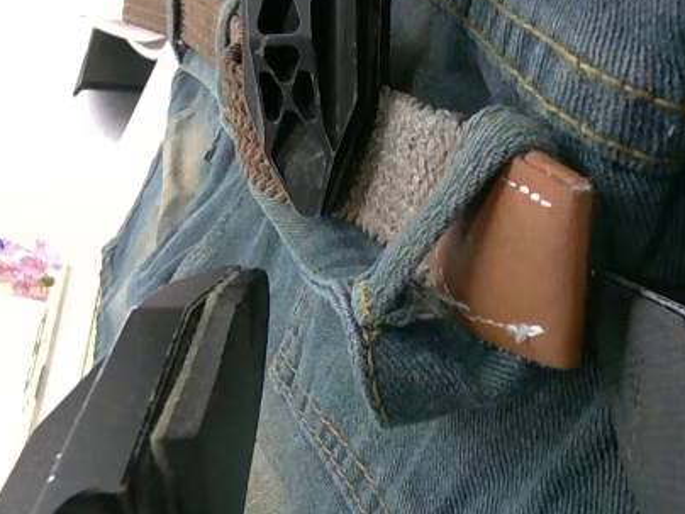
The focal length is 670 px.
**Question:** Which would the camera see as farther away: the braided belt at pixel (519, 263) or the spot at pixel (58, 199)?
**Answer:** The spot at pixel (58, 199)

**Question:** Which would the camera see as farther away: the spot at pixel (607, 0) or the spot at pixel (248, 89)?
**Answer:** The spot at pixel (248, 89)

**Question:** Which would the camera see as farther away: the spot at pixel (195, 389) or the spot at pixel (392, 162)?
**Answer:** The spot at pixel (392, 162)

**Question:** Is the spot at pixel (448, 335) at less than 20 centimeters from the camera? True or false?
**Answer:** True

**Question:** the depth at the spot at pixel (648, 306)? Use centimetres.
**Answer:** Approx. 9.5 centimeters

